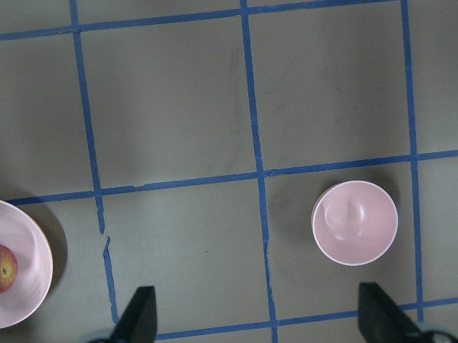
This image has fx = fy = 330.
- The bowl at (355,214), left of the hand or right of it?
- right
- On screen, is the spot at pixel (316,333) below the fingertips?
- yes
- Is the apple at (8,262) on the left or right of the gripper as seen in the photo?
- left
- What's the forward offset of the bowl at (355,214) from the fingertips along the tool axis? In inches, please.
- ~13.7 in
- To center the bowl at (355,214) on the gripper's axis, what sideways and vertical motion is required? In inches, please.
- right: 7.0 in, then down: 1.7 in
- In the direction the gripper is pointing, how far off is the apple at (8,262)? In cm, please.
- ~29.3 cm
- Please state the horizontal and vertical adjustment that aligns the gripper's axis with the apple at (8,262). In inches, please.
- left: 12.8 in, then down: 4.0 in
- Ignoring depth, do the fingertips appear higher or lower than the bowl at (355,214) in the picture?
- lower
